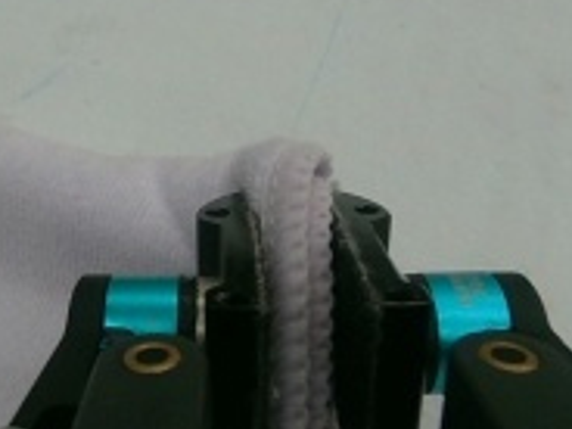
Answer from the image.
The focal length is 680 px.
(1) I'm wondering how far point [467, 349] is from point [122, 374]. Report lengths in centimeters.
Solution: 3.6
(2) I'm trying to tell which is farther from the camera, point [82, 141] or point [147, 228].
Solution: point [82, 141]
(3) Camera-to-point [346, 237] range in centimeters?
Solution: 9.1
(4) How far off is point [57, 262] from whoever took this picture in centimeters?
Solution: 14.8
